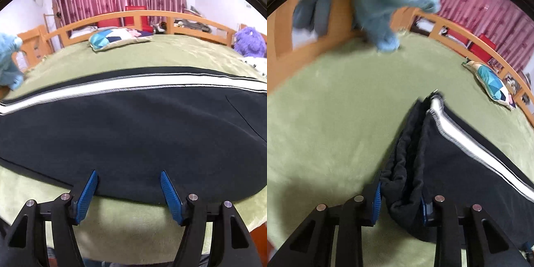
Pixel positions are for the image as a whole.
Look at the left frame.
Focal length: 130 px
Prompt: Would you say point (167,197) or point (76,159) is farther from the camera?
Response: Point (76,159).

Prompt: Which one is closer to the lens, point (136,51) or point (206,105), in this image?
Response: Point (206,105).

Prompt: How far off is the black pants seen at (126,131) from whoever took this picture? Report lengths in inches.
Response: 6.1 inches.

Prompt: How far is point (62,139) from me, looking through this camera? Report lengths in inches.
Response: 6.2 inches.

Prompt: Estimate how far from the lens point (77,122) is. Report lengths in inches.
Response: 6.9 inches.

Prompt: Range to point (236,146)? Report lengths in inches.
Response: 5.0 inches.

